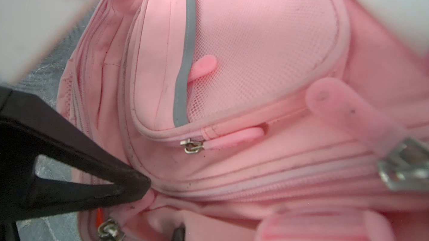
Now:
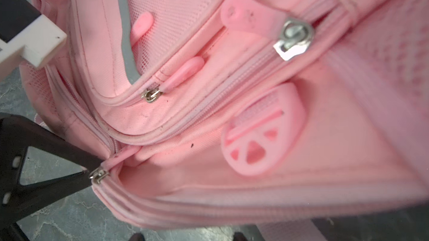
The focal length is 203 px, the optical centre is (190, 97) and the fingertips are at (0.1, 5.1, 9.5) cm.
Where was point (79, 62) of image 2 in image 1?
[128, 76]
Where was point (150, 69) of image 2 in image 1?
[201, 121]
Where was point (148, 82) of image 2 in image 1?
[195, 133]
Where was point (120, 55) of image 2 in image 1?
[172, 89]
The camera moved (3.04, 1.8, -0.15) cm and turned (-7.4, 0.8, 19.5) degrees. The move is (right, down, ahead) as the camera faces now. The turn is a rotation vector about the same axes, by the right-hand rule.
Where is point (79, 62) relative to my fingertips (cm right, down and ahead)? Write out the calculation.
Same point in image 1: (128, 76)
Lens distortion: small
Corrected for the turn = (128, 76) rotated by (7.4, -0.8, -19.5) degrees = (116, 72)
Disparity in x = 116 - 79 = 37 px
Pixels from centre = 116 - 190 = -74 px
Depth = (focal length · move right - pixels from centre · move ahead) / disparity = (203 · 3.04 - (-74) · (-0.15)) / 37 = (617.12 - 11.1) / 37 = 606.02 / 37 = 16.4 cm
Right of the camera = (x - centre x) · depth / focal length = (79 - 190) · 16.4 / 203 = -9.0 cm
Down from the camera = (y - centre y) · depth / focal length = (62 - 97) · 16.4 / 203 = -2.8 cm
Offset = (right, down, depth) - fingertips = (-9.0, -2.8, 16.4) - (0.1, 5.1, 9.5) = (-9.1, -7.9, 6.9) cm
Between the fingers? no
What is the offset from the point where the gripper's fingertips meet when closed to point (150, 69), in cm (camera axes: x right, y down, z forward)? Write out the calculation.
Same point in image 1: (201, 121)
Lens distortion: small
Corrected for the turn = (201, 121) rotated by (7.4, -0.8, -19.5) degrees = (201, 91)
Disparity in x = 201 - 150 = 51 px
Pixels from centre = 201 - 190 = 11 px
Depth = (focal length · move right - pixels from centre · move ahead) / disparity = (203 · 3.04 - 11 · (-0.15)) / 51 = (617.12 - (-1.65)) / 51 = 618.77 / 51 = 12.1 cm
Right of the camera ≈ -2.4 cm
Down from the camera ≈ -1.5 cm
Offset = (right, down, depth) - fingertips = (-2.4, -1.5, 12.1) - (0.1, 5.1, 9.5) = (-2.5, -6.6, 2.6) cm
Between the fingers? no
